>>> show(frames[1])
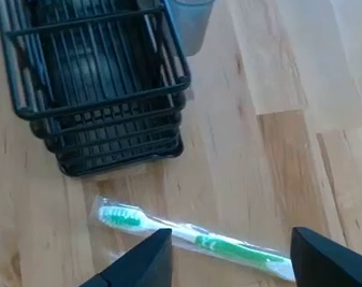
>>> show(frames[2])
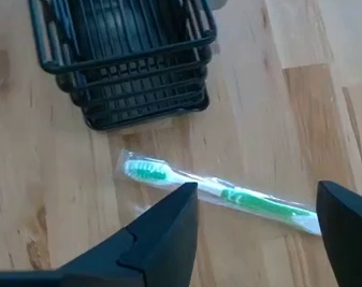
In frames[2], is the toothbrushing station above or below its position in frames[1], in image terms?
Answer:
Above
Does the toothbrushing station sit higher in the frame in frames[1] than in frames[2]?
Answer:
No
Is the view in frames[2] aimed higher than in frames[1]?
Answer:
No
